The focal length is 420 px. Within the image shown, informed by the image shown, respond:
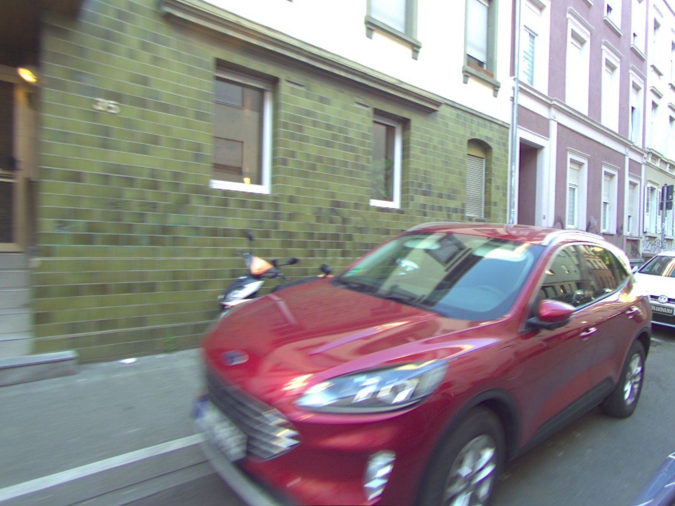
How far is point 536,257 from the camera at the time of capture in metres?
2.68

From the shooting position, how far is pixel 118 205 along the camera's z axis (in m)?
4.61

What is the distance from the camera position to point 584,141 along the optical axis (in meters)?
12.3

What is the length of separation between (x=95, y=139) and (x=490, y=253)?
4063 mm

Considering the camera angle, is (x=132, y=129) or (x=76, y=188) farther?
(x=132, y=129)

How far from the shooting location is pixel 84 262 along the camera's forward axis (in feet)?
14.4

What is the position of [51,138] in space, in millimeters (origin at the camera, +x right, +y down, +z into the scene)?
(-2827, -1089, 4194)

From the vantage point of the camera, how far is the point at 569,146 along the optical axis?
452 inches

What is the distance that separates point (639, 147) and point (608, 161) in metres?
3.34

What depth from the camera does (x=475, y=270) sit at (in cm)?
362

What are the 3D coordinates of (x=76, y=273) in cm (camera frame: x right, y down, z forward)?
(-267, 21, 437)

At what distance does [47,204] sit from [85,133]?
0.80 meters

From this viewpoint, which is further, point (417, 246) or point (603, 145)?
point (603, 145)

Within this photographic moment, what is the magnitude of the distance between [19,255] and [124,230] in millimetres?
1303

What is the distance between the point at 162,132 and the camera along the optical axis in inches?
191

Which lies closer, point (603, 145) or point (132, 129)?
point (132, 129)

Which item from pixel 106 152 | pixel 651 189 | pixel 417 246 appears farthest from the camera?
pixel 651 189

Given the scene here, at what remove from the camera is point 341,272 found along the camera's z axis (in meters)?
3.55

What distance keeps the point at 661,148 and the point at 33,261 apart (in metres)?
21.0

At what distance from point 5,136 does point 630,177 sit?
1742 centimetres

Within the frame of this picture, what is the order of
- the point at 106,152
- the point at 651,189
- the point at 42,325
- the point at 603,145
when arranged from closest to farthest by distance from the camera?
1. the point at 42,325
2. the point at 106,152
3. the point at 603,145
4. the point at 651,189

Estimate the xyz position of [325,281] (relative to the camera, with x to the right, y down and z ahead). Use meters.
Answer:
(-0.09, 0.22, 3.37)

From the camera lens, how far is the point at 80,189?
4387mm
